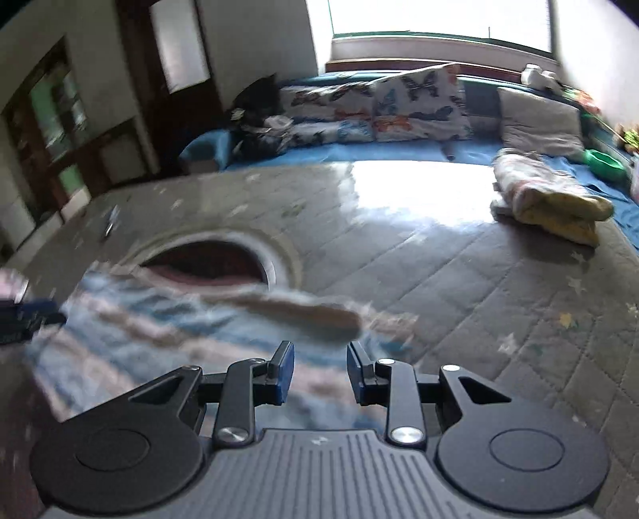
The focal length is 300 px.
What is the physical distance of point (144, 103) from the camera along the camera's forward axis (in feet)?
6.642

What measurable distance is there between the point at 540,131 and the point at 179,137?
9.454ft

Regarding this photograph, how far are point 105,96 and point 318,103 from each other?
87.77 inches

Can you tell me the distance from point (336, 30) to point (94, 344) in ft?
9.366

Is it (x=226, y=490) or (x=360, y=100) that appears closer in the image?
(x=226, y=490)

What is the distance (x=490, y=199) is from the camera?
0.353 metres

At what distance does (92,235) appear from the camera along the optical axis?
46.2 centimetres

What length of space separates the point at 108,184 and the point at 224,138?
7.554 ft

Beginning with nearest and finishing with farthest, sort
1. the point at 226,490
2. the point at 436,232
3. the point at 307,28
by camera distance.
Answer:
the point at 226,490, the point at 436,232, the point at 307,28

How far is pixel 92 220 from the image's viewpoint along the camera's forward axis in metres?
0.529

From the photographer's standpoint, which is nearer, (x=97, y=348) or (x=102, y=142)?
(x=97, y=348)

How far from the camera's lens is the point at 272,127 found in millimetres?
1442

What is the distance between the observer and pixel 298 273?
0.965 ft

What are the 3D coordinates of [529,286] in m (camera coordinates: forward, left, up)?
(0.235, -0.204, -0.010)

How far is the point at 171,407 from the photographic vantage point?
6.2 cm

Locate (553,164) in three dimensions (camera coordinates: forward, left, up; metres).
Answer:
(1.123, -1.250, 0.601)

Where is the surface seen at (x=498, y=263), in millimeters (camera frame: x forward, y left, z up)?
(264, -183, 14)

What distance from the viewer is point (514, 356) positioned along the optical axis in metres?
0.188

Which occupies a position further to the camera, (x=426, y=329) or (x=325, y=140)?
(x=325, y=140)

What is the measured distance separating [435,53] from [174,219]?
2.517 metres

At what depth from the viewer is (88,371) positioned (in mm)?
222

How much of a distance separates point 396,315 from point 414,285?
0.133 ft

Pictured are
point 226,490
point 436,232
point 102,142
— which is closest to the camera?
point 226,490
